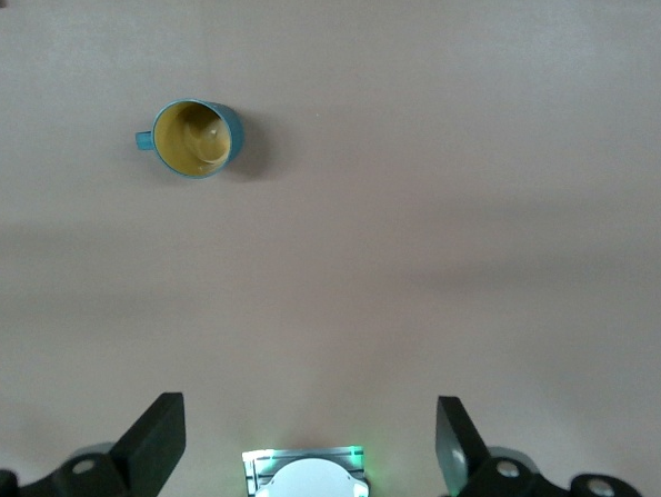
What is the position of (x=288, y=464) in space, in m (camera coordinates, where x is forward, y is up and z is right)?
(0.707, -0.355, -0.069)

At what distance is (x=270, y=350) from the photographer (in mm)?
642

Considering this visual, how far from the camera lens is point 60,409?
671 mm

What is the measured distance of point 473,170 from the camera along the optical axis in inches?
22.03

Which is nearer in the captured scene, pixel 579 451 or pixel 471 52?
pixel 471 52

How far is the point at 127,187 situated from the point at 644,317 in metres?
0.767

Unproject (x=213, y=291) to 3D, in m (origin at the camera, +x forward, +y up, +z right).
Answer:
(0.610, -0.061, -0.164)

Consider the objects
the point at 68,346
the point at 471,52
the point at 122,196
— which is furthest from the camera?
the point at 68,346

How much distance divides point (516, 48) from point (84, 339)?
70.4cm

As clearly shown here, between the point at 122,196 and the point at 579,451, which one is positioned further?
the point at 579,451

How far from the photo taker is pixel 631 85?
0.527 m

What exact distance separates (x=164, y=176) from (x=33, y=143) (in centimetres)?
16.3

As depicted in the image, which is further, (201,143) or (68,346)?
(68,346)

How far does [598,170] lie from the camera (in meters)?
0.561

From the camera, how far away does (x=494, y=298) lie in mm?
619

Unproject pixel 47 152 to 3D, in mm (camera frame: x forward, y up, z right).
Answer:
(547, 120, -356)

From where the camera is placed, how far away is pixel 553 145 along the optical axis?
550 millimetres

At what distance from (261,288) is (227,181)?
0.155 meters

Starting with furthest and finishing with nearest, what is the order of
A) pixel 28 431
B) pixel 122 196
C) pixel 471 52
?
pixel 28 431 → pixel 122 196 → pixel 471 52

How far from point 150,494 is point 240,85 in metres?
0.484

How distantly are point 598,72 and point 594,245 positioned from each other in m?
0.230

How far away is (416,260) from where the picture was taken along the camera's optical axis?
599 mm

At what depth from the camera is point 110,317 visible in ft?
2.036
